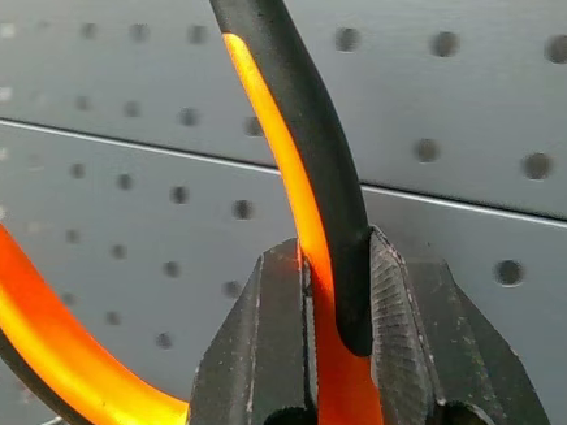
In this photo, of the spot at x=431, y=52 and the spot at x=203, y=247, the more distant one is the spot at x=203, y=247.
Along the optical axis, the spot at x=389, y=160 is offset behind the spot at x=356, y=309 by 4 cm.
The distance between the lens and the spot at x=496, y=17 is 11 cm.
